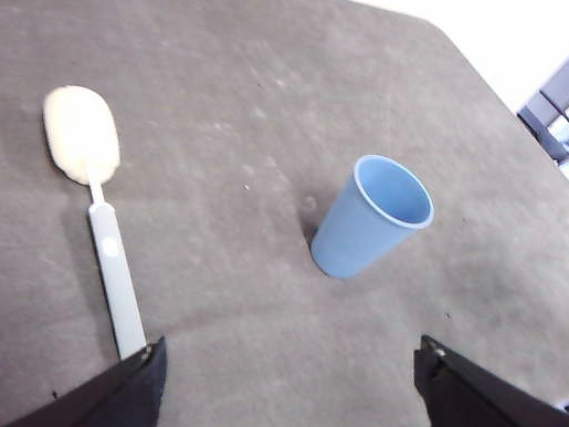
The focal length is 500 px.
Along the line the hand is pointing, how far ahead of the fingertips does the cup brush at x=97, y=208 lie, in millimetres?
270 millimetres
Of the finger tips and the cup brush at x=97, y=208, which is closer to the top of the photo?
the cup brush at x=97, y=208
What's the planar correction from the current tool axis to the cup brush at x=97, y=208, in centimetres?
15.4 centimetres to the left, 3.5 centimetres down
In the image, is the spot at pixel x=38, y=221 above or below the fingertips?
above
